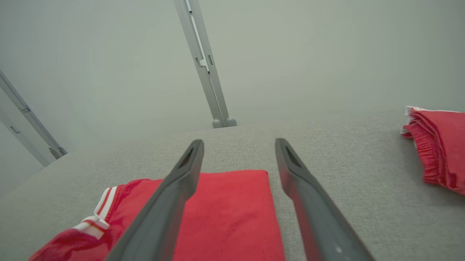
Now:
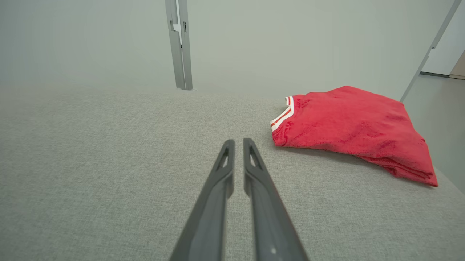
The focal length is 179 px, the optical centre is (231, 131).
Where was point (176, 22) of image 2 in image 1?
[202, 57]
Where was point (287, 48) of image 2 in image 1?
[326, 52]
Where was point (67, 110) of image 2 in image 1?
[110, 177]
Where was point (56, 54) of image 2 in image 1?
[107, 111]
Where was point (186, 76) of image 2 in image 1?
[221, 106]
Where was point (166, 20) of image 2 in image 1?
[191, 58]
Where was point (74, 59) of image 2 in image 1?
[122, 112]
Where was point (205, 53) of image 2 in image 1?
[236, 80]
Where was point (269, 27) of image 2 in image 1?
[300, 35]
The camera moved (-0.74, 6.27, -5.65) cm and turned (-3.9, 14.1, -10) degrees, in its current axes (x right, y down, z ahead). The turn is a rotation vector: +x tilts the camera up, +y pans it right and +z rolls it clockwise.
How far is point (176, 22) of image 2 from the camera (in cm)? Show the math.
Same point in image 1: (202, 57)
Lens distortion: small
With the camera's turn undone = (202, 57) rotated by (3.9, -14.1, 10) degrees = (169, 28)
Shift in x = 169 − 176 = -7 px, too small to triangulate
Estimated depth ≈ 66.2 cm
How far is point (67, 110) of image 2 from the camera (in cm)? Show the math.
Same point in image 1: (110, 177)
Lens distortion: too large to triangulate
Estimated depth ≈ 33.9 cm
